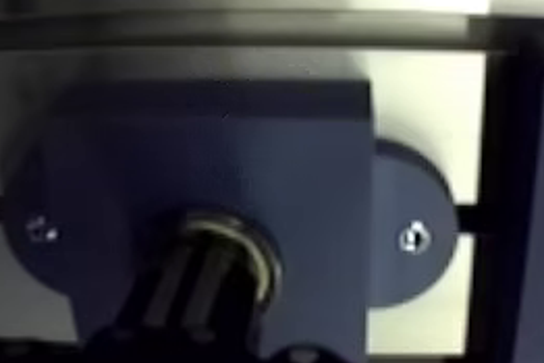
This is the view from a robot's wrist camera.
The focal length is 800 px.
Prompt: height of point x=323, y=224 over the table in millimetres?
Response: 23

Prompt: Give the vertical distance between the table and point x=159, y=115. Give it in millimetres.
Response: 21

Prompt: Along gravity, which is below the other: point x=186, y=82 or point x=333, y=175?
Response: point x=186, y=82

